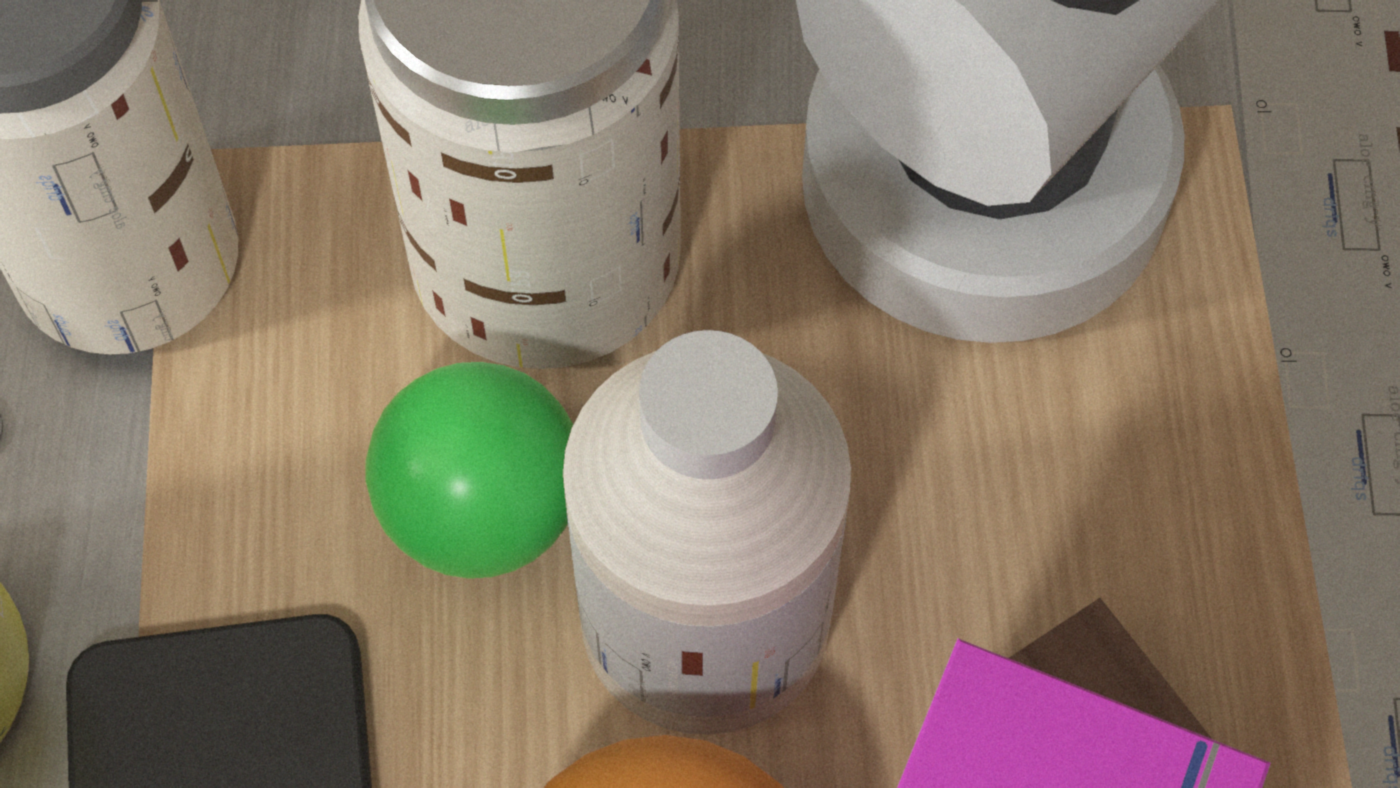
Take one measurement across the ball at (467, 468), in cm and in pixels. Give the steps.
Real size ≈ 5.5 cm
Edges: (461, 577), (474, 362)
Size in pixels = √((474 − 461)² + (577 − 362)²) = 215 px
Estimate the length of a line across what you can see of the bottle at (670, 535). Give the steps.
Real size ≈ 6.4 cm
Edges: (571, 546), (845, 518)
Size in pixels = √((845 − 571)² + (546 − 518)²) = 275 px
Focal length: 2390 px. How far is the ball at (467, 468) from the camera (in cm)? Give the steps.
Depth = focal length × real size ÷ size in pixels = 2390 × 5.5 ÷ 215 = 61.1 cm
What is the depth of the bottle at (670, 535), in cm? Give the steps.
Depth = focal length × real size ÷ size in pixels = 2390 × 6.4 ÷ 275 = 55.6 cm
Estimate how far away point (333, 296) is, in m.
0.68
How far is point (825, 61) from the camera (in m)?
0.61
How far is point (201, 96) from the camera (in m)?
0.71
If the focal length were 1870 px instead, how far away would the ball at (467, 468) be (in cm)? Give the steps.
Depth = focal length × real size ÷ size in pixels = 1870 × 5.5 ÷ 215 = 47.8 cm
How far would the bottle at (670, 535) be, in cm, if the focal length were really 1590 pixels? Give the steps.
Depth = focal length × real size ÷ size in pixels = 1590 × 6.4 ÷ 275 = 37.0 cm
